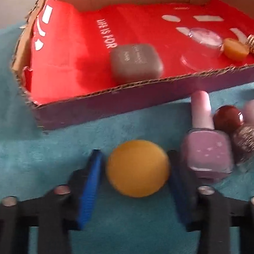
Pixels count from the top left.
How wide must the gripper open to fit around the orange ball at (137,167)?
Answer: roughly 3.8 cm
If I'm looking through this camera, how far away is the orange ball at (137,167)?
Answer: roughly 9.8 cm
